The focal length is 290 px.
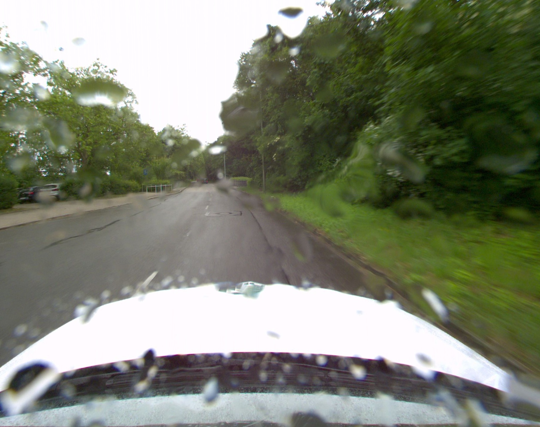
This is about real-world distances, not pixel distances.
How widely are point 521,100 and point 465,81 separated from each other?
0.99 metres

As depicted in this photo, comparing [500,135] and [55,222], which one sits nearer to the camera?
[500,135]

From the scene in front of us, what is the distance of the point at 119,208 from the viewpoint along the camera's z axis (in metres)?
16.6

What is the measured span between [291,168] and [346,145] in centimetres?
418

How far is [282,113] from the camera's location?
60.3 ft

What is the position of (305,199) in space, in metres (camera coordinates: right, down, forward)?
(1.68, -0.76, 14.84)

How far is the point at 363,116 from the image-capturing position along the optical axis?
14284mm

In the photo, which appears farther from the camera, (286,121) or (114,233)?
(286,121)

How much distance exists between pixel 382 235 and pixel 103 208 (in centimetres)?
1679

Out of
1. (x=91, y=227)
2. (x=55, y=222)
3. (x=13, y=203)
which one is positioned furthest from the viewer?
(x=13, y=203)

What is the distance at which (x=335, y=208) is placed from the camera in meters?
10.5

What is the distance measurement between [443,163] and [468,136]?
69 centimetres

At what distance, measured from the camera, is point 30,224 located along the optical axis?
11253 mm

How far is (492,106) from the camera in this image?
6.28m

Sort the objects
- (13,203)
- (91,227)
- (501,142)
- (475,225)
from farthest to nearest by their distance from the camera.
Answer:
(13,203)
(91,227)
(501,142)
(475,225)

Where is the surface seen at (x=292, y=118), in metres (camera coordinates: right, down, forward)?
(1.53, -6.75, 20.54)

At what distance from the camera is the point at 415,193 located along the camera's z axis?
8.57 meters

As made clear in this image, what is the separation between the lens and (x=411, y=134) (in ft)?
22.5

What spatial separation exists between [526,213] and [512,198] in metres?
0.37

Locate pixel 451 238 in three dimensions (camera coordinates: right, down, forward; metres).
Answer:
(3.10, 0.38, 5.52)

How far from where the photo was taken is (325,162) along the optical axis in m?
16.0

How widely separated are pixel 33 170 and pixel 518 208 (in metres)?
39.5

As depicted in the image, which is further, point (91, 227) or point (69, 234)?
point (91, 227)
